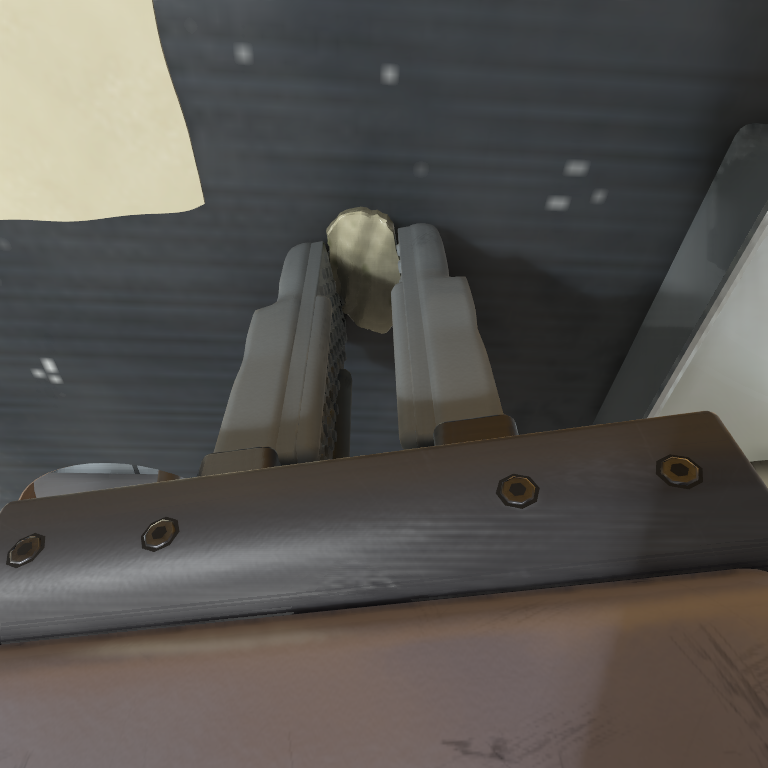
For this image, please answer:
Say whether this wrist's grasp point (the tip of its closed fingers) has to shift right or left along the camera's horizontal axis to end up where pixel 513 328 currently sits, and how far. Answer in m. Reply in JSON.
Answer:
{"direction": "right", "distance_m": 0.043}

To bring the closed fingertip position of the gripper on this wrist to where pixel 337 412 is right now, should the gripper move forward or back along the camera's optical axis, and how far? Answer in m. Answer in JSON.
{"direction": "back", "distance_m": 0.027}

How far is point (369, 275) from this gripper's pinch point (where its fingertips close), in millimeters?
6

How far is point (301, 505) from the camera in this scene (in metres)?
0.066

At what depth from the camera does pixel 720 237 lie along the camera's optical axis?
0.129 metres

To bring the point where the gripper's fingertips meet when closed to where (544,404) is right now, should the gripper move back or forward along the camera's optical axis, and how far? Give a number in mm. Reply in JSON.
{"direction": "forward", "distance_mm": 35}

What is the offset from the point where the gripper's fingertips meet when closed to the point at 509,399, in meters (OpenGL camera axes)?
(0.046, -0.034, -0.033)

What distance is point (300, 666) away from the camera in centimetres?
5.1

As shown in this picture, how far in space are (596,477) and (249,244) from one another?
11.2 cm

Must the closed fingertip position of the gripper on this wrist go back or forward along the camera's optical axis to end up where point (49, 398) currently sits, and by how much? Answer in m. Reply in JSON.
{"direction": "forward", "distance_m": 0.027}

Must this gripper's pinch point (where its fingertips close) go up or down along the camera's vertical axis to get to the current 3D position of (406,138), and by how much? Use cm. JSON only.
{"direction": "up", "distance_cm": 2.8}

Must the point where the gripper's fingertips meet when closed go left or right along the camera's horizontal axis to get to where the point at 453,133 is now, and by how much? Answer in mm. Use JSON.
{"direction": "right", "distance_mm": 20}

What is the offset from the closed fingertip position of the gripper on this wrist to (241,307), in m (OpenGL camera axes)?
(-0.037, -0.007, -0.006)

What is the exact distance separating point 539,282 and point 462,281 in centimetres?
4.8

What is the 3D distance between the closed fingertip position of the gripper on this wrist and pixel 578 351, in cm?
7.1

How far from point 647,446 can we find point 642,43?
9.8 centimetres

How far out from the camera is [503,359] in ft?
0.563

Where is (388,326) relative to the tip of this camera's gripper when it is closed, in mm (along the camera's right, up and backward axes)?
(5, -13, -6)

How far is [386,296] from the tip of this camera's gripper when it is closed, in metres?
0.007

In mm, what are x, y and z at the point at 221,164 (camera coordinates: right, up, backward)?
(-39, 53, -130)
